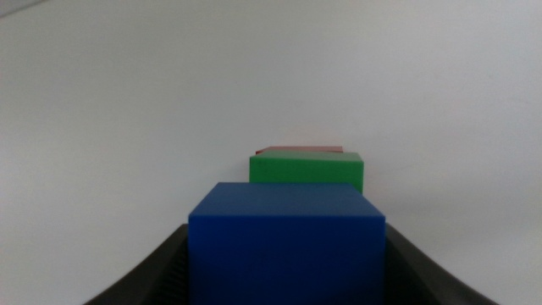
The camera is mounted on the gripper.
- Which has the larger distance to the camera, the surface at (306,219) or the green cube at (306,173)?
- The green cube at (306,173).
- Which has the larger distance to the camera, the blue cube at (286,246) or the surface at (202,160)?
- The surface at (202,160).
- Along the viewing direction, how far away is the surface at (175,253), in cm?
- Maybe 10 cm.
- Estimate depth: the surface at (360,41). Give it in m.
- About 0.25 m from the camera.
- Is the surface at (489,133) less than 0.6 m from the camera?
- Yes
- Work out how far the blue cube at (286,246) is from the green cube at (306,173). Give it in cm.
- 6 cm or so.
